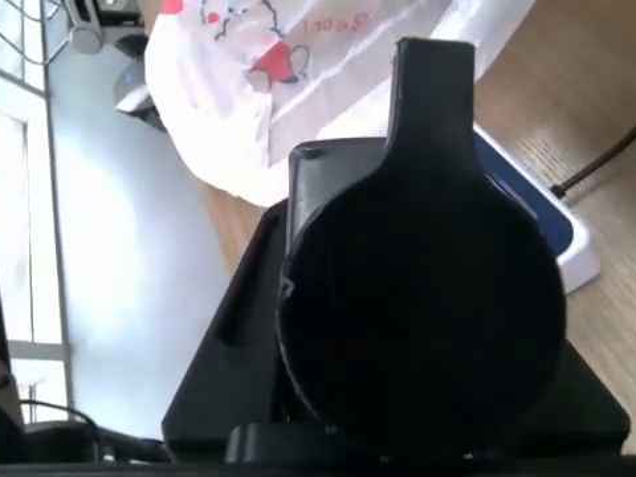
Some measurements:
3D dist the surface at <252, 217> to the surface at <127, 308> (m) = 1.30
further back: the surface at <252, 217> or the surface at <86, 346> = surface at <86, 346>
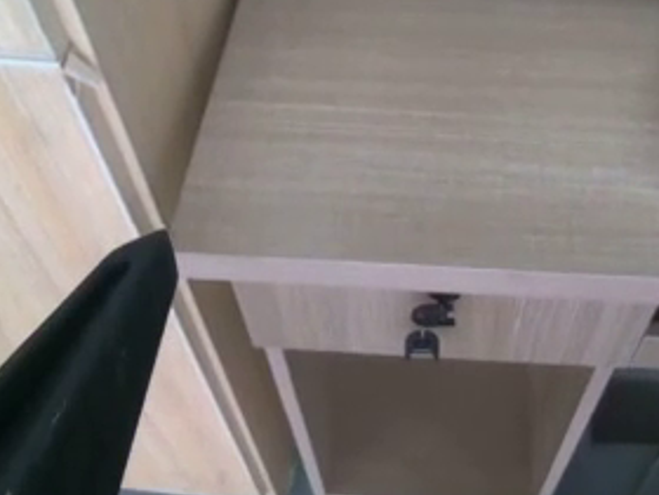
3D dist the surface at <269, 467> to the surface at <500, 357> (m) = 0.49
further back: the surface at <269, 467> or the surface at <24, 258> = surface at <269, 467>
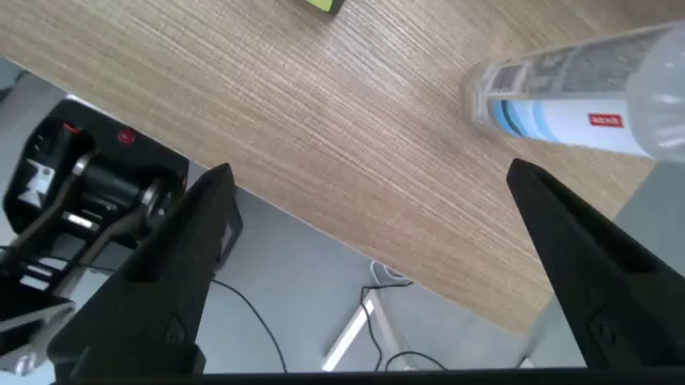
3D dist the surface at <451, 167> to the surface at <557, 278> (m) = 0.20
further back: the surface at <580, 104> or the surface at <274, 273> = surface at <274, 273>
